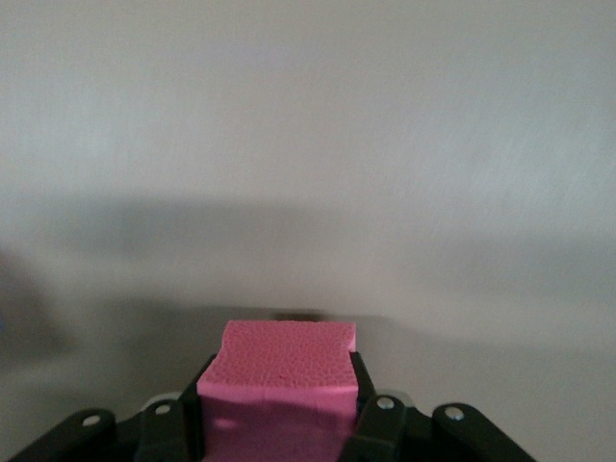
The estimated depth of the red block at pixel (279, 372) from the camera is 0.129 m.
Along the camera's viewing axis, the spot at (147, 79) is 0.193 m out.
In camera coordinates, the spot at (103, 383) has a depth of 0.212 m.
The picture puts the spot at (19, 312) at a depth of 0.212 m.
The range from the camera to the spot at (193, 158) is 0.196 m.
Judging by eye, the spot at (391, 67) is 0.185 m from the camera.
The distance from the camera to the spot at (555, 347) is 0.196 m.
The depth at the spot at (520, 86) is 0.183 m.
